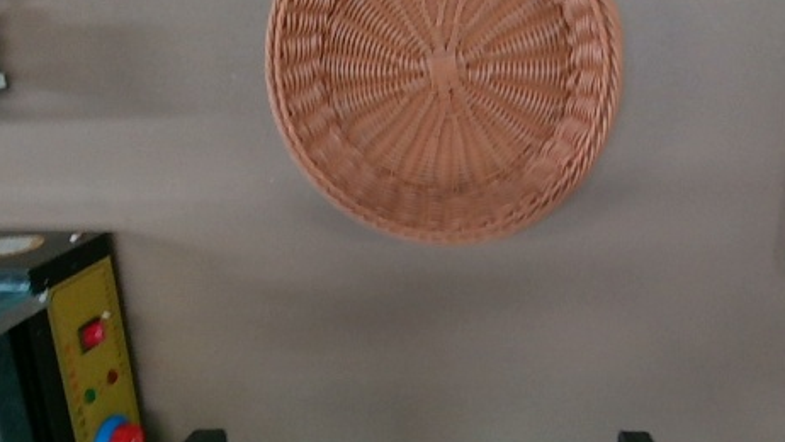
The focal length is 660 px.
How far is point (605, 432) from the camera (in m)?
0.688
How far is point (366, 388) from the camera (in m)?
0.690
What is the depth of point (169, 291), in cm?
67.2
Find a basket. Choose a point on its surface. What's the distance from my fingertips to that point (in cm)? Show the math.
Where the fingertips would meet: at (428, 441), depth ≈ 16.3 cm
Basket: at (444, 51), depth ≈ 57.9 cm
Forward = object depth − fingertip depth = 57.9 − 16.3 = 41.6 cm
Right of the fingertips ≈ -1.7 cm
Down from the fingertips ≈ -20.9 cm
Total distance = √(forward² + right² + down²) = √(41.6² + (-1.7)² + (-20.9)²) = 46.6 cm
